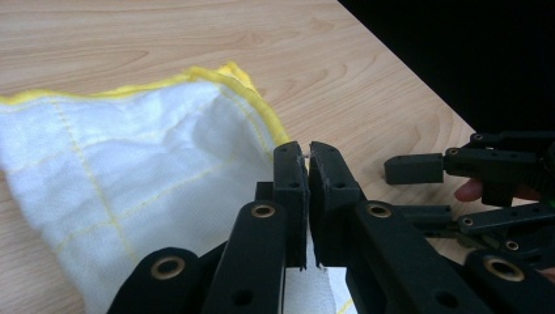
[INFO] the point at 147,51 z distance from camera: 8 in.
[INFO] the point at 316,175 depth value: 4 in.
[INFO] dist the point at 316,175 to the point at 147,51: 7 in.
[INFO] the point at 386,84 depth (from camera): 12 in.
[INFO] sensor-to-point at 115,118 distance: 6 in.
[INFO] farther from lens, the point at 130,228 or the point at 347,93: The point at 347,93.
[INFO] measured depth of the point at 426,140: 11 in.
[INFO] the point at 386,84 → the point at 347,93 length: 3 in.
